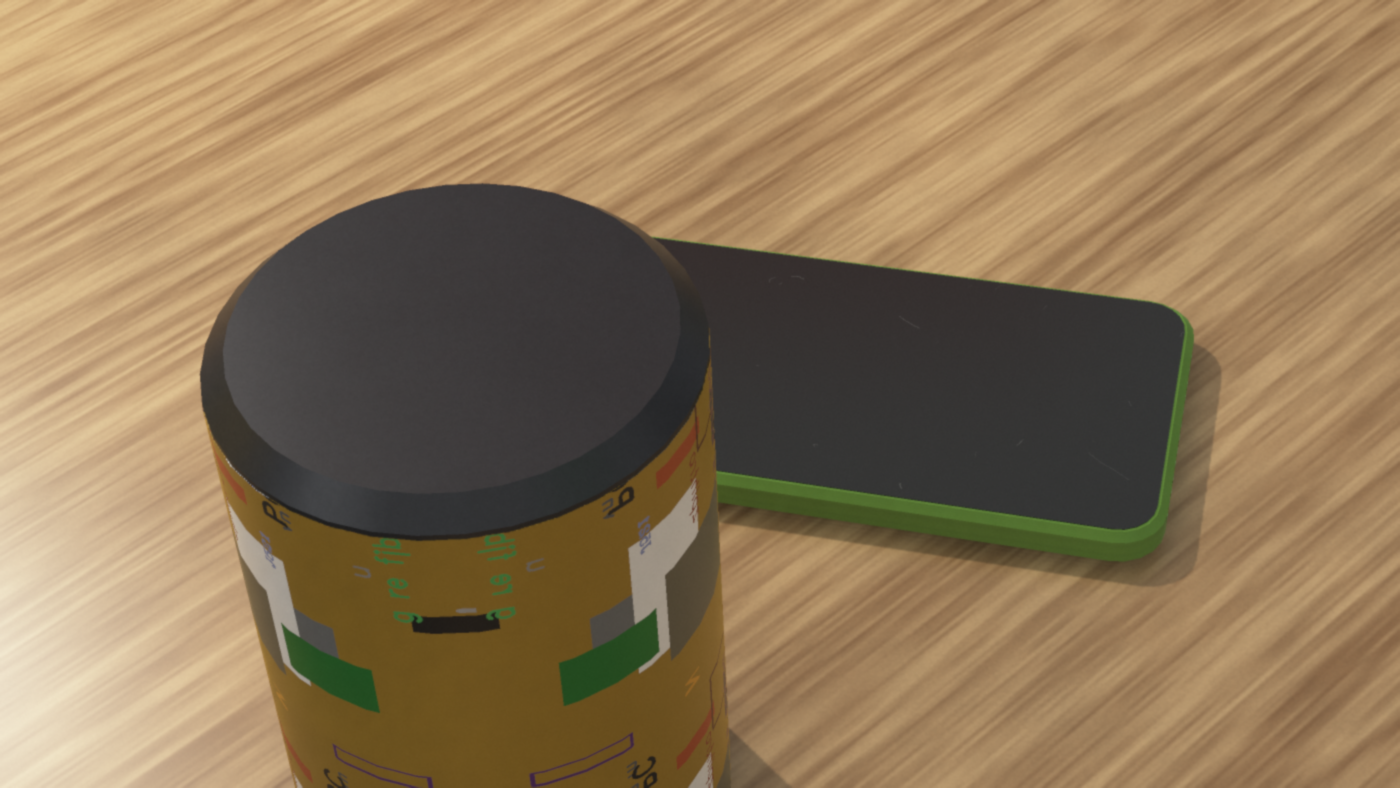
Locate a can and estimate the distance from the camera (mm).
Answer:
[477,496], 340 mm

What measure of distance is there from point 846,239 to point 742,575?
99 mm

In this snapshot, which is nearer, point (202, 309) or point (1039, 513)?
point (1039, 513)

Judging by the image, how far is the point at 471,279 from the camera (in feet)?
1.216

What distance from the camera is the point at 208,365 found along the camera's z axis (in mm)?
363

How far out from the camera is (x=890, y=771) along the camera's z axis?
0.440m

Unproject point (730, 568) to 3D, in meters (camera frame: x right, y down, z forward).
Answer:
(0.006, 0.033, 0.475)

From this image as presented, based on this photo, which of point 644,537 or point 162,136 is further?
point 162,136

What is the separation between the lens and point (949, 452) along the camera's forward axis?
0.484 meters

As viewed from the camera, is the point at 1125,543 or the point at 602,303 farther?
the point at 1125,543

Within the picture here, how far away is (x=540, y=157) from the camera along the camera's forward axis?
1.861 ft

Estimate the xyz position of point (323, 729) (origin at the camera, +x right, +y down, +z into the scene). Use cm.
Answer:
(-5.7, 5.1, 38.1)

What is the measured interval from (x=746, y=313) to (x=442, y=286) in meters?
0.152

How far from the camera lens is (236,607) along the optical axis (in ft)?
1.552

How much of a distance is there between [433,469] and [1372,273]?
0.851 feet

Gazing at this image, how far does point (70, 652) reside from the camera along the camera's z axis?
0.467m

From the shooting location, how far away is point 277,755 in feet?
1.468

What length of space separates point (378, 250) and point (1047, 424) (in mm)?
163
